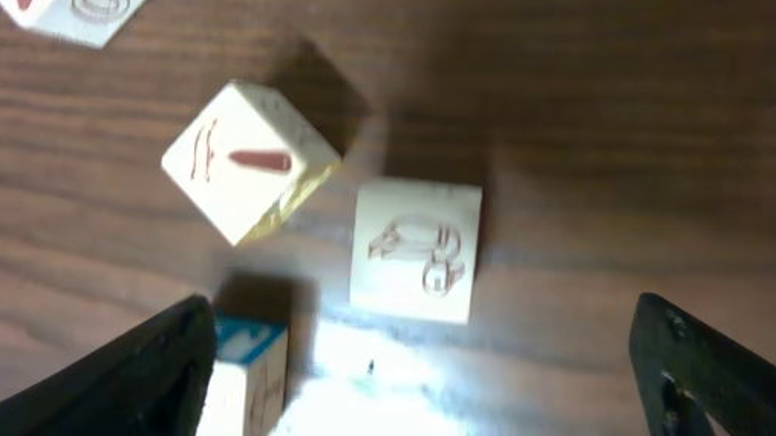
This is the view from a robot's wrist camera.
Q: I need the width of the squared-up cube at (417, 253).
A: 0.030 meters
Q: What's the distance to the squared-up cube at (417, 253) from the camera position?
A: 0.121 meters
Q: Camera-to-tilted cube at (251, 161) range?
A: 0.127 meters
